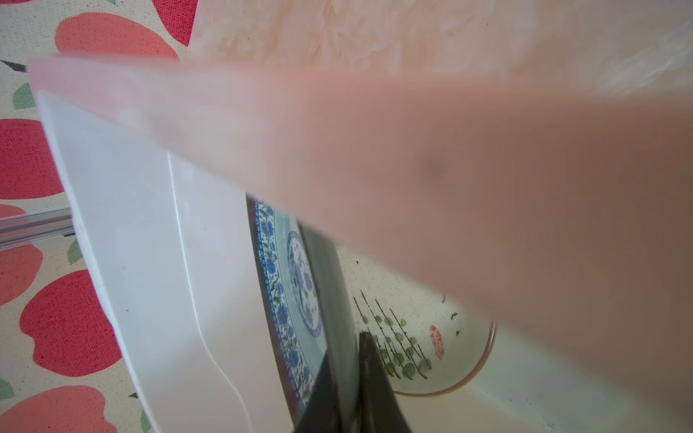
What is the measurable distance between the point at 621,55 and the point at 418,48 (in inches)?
4.30

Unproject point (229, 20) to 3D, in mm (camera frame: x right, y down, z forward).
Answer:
(-145, -209, 289)

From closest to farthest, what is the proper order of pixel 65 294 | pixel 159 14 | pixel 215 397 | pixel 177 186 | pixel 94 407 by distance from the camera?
pixel 177 186
pixel 215 397
pixel 159 14
pixel 94 407
pixel 65 294

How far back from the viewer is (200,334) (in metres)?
0.215

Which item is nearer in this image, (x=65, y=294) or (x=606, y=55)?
(x=606, y=55)

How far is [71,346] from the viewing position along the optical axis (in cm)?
43.7

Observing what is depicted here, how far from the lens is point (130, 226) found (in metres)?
0.159

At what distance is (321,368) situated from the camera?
7.4 cm

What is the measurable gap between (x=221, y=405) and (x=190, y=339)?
2.28 inches

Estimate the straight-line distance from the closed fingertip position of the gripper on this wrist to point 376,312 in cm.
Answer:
10.9

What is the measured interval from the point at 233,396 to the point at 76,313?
50.5cm

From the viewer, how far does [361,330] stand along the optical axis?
0.684 feet

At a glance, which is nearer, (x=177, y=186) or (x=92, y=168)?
(x=92, y=168)

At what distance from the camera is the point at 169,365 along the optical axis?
197 millimetres

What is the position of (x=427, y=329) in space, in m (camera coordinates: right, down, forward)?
(0.055, 0.082, 0.174)

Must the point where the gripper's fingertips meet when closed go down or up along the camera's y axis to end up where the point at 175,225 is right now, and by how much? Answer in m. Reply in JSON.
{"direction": "up", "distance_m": 0.038}

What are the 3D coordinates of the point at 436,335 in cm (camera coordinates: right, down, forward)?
(6.1, 8.5, 17.1)

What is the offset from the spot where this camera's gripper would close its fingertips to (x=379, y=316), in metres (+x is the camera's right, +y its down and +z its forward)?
(0.025, 0.032, 0.102)

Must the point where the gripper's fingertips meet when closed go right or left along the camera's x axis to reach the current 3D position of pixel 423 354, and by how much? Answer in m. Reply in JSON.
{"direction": "right", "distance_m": 0.054}

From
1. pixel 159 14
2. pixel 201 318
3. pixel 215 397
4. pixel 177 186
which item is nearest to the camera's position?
pixel 177 186

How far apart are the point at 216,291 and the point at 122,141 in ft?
0.432

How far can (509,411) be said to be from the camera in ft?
0.668

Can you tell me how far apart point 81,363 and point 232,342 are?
456 millimetres

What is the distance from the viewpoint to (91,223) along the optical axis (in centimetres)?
14.4

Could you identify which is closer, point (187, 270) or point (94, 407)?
point (187, 270)

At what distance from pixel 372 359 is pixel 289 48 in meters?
0.267

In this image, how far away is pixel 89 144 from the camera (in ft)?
0.421
